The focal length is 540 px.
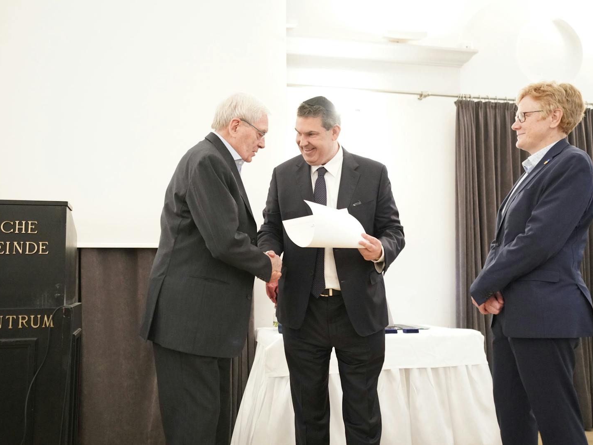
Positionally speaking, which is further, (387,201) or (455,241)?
(455,241)

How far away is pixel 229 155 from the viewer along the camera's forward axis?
207cm

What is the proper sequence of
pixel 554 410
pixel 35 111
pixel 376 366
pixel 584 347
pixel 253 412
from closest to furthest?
pixel 554 410, pixel 376 366, pixel 253 412, pixel 35 111, pixel 584 347

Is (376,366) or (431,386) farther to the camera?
(431,386)

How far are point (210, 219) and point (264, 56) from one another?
6.89 feet

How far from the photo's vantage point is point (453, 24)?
448 cm

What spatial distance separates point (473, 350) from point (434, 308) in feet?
3.56

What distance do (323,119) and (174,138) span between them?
1639 mm

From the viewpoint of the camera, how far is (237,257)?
6.16 ft

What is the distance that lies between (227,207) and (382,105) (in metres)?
2.70

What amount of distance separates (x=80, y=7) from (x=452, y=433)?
3.45 metres

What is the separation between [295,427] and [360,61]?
2942 mm

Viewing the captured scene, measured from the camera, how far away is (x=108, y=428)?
3.07m

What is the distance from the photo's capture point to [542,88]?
2.03 metres

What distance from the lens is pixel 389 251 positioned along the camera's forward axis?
2.03 m

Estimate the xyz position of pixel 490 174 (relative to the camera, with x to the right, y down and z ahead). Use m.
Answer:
(1.52, -0.38, 4.20)

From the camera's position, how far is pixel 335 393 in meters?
2.86

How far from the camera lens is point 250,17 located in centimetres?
363

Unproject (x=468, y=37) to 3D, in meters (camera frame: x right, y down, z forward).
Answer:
(1.44, -1.55, 4.48)

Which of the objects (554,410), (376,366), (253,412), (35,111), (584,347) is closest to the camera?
(554,410)

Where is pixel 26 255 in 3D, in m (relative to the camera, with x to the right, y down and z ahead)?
(-0.97, 0.12, 1.92)

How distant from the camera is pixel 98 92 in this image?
3.45 meters

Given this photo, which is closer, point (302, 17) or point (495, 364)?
point (495, 364)
